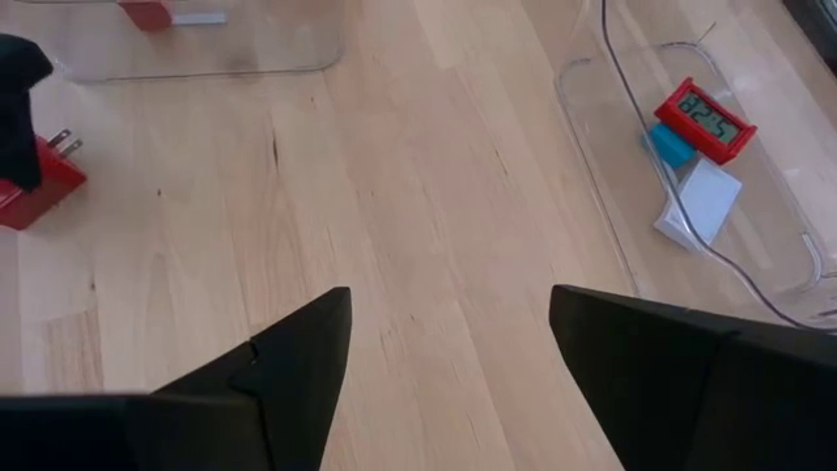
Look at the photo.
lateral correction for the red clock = Right by 205 mm.
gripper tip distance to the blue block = 297 mm.
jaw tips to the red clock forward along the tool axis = 226 mm.
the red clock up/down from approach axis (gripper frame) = Up by 24 mm.
